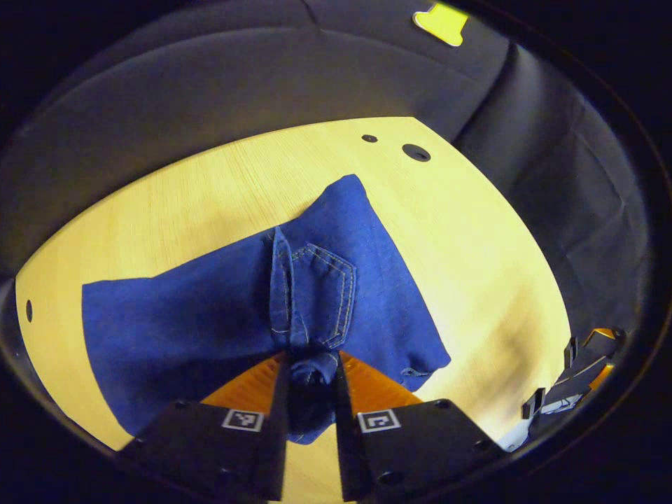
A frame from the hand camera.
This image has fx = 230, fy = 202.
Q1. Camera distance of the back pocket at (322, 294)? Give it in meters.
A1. About 0.167 m

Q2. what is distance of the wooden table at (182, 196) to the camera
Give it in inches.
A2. About 9.1 in

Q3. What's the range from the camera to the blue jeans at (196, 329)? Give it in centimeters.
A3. About 14.8 cm

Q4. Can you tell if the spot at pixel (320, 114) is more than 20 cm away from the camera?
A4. Yes

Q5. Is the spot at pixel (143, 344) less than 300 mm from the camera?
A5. Yes

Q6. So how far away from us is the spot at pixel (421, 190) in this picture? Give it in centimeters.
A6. About 30.4 cm

